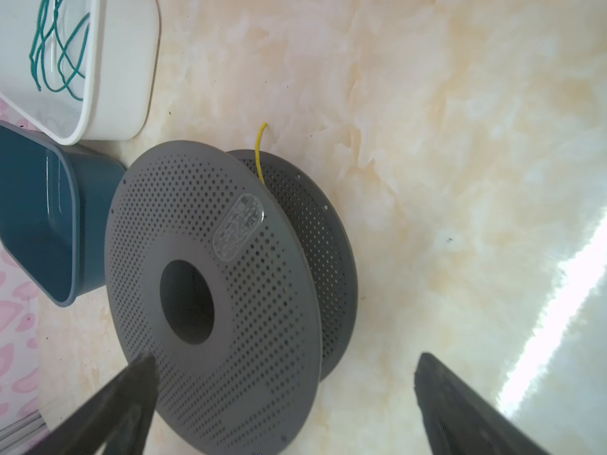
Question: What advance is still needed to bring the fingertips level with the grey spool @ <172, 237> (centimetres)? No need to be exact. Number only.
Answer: 9

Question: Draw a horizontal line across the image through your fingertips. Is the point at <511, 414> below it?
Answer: Yep.

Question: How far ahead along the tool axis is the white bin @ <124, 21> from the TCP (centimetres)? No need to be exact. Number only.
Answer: 21

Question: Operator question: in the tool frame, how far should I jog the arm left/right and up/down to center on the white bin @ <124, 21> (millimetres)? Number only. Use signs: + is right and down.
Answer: [-129, -123]

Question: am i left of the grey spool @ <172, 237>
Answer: Nope.

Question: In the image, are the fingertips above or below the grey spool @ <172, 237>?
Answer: Below.

